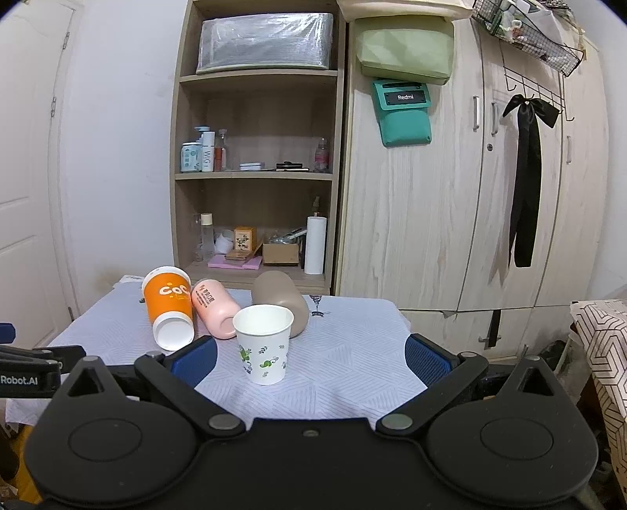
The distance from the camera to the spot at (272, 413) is 11.5 inches.
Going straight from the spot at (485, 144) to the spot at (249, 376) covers 31.9 inches.
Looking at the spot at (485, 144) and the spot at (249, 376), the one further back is the spot at (485, 144).
